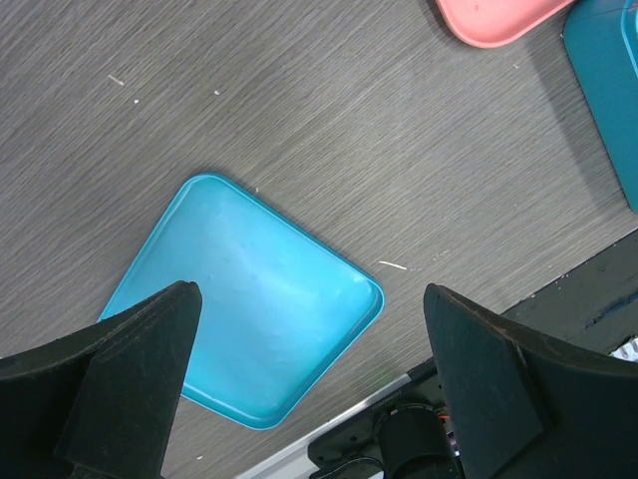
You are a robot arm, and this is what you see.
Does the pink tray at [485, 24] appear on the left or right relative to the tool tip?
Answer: right
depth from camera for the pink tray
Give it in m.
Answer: 0.258
